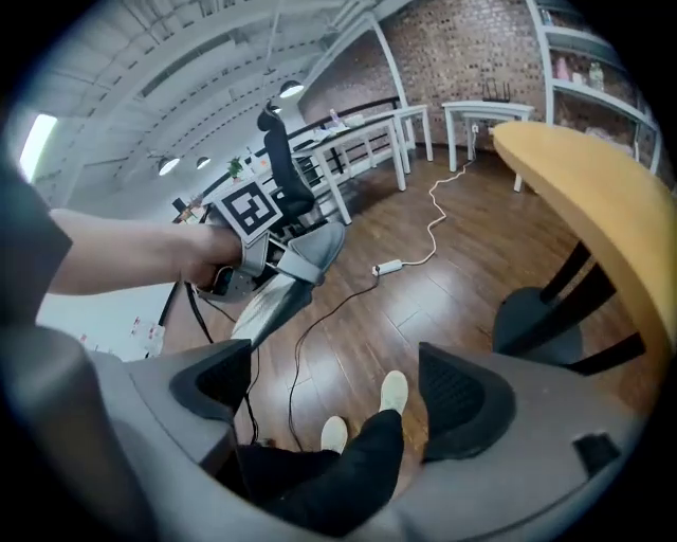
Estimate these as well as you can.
Tell me the distance between the point at <402, 289> and the point at <292, 198>. (in millimetres) A rough figure will do. Leave out the unit.
1161
What's the distance from my viewpoint to the point at <427, 139>? (in millimetres) A rough figure will do. Leave out the unit.
1836
The point at <432, 296> is less than 2000 mm from camera, true?
yes
Not the pixel distance, the real one: how far is the point at <404, 150> from the point at <278, 129>? (in millimetres) A rough figure will do. Leave out the unit.
1684
If you measured straight from the point at <427, 139> to the point at <432, 296> with a ruler, what would you get? (in millimetres) A rough figure will do. Leave out the unit.
2455
What's the additional depth of the point at <402, 289> compared with the point at <381, 378>? (in millimetres) A rough figure will do. Leave out the unit.
286
Would you say the point at <292, 198> lies more than 880 mm from where the camera is?
yes
Can you tell how far the point at <404, 150> is from the camera? (in millimetres) A rough figure will do. Leave out the unit.
1803
